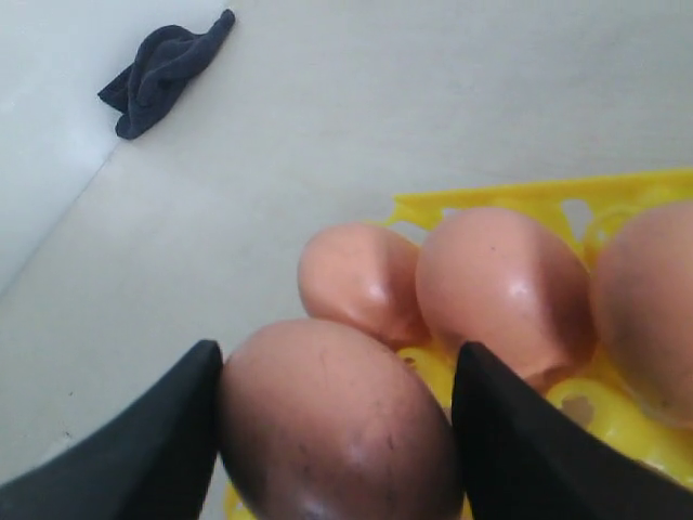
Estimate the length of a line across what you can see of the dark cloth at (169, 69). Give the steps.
True span: about 8.1 cm
Edges: (141, 44), (188, 85)
Span in pixels = sqrt((188 - 141)^2 + (85 - 44)^2) = 62 px
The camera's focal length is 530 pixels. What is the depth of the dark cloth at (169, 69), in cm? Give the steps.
Depth = focal length * true span / span in pixels = 530 * 8.1 / 62 = 69.2 cm
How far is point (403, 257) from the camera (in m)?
0.17
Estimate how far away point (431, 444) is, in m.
0.09
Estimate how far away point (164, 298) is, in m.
0.39
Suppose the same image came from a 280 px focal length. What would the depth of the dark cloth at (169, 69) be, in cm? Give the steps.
Depth = focal length * true span / span in pixels = 280 * 8.1 / 62 = 36.6 cm
